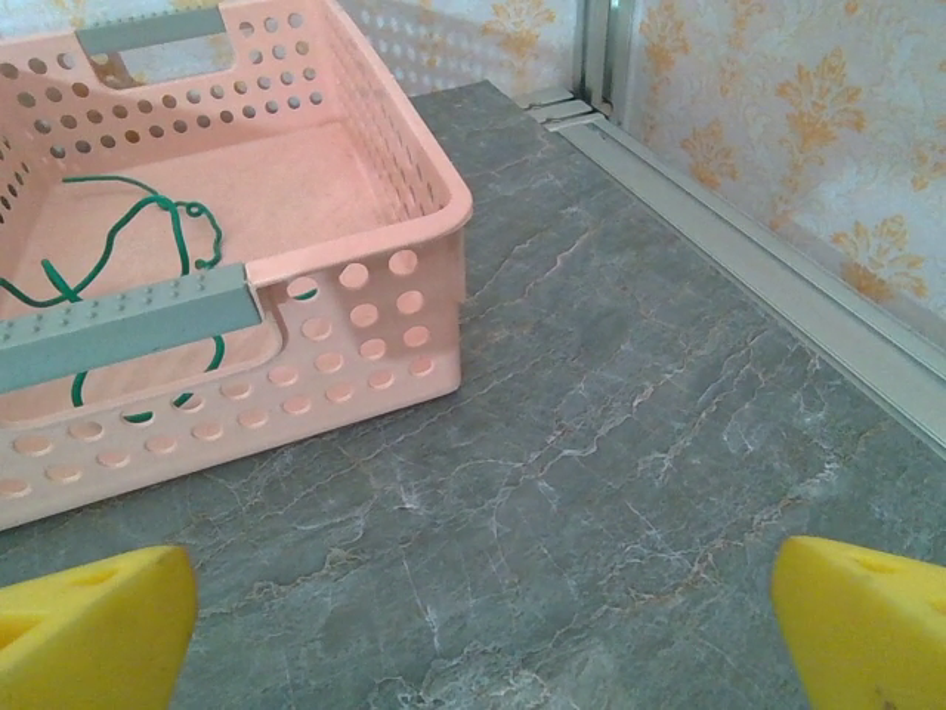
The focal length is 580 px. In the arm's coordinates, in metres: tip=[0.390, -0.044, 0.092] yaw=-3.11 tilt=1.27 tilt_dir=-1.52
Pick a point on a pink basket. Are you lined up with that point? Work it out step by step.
Pink basket: pixel (333, 193)
Spot straight below the gripper: (505, 708)
Offset right in the image ≈ -0.090 m
Offset up in the image ≈ 0.262 m
Image right, in the arm's axes = (cos(yaw), sin(yaw)) = (cos(-3.11), sin(-3.11)) = (-1.000, -0.032)
Image up, in the arm's axes = (-sin(yaw), cos(yaw)) = (0.032, -1.000)
Move = offset right × image right + offset up × image up = -0.090 × (-1.000, -0.032) + 0.262 × (0.032, -1.000) = (0.098, -0.259) m
Target = tip + move = (0.390, -0.044) + (0.098, -0.259) = (0.488, -0.303) m
Distance to move = √(0.098² + (-0.259)²) = 0.277 m
Lined up (within 0.02 m)? 0.277 ≥ 0.02, so no
